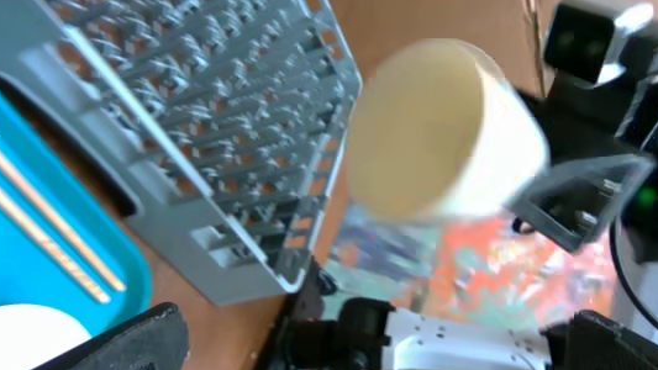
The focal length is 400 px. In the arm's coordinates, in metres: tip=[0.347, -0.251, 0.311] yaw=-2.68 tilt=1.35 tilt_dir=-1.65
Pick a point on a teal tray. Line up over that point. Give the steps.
Teal tray: at (24, 279)
Going straight down, the gripper lands: left of the image
Offset right in the image: about 0.077 m
Offset up in the image: about 0.068 m
Image right, in the arm's axes = (cos(yaw), sin(yaw)) = (cos(-2.68), sin(-2.68)) = (-0.895, -0.445)
Image up, in the arm's axes = (-sin(yaw), cos(yaw)) = (0.445, -0.895)
Move = offset right * image right + offset up * image up = 0.077 * (-0.895, -0.445) + 0.068 * (0.445, -0.895) = (-0.039, -0.095) m
Target = tip + move = (0.347, -0.251) + (-0.039, -0.095) = (0.308, -0.346) m
Length of the move = sqrt((-0.039)^2 + (-0.095)^2) = 0.103 m
Already lined up (within 0.02 m)? 0.103 >= 0.02, so no
